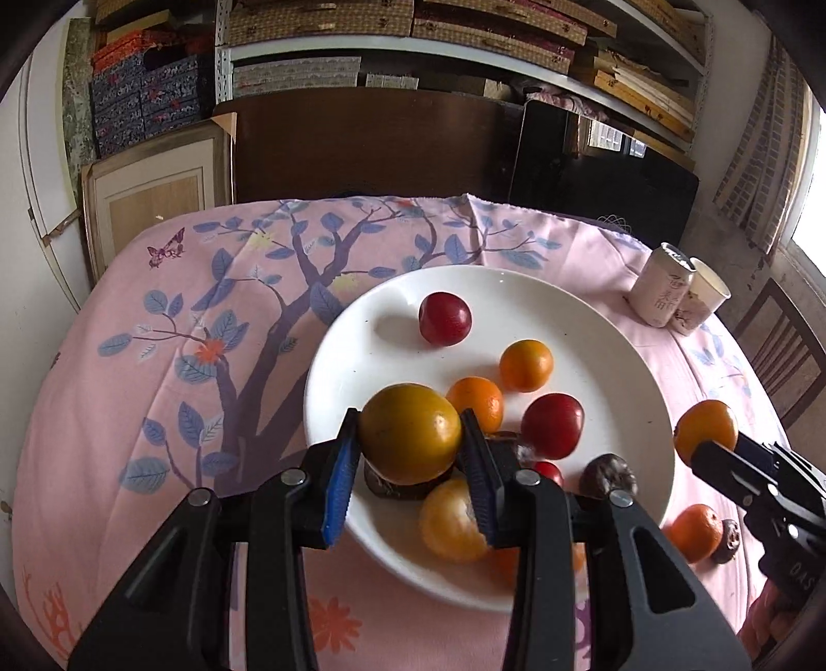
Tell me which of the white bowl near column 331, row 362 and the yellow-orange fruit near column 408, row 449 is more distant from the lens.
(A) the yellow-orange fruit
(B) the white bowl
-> B
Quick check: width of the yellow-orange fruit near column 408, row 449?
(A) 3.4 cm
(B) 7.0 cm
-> A
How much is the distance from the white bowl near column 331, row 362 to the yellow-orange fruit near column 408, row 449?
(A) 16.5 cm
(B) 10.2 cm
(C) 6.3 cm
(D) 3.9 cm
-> B
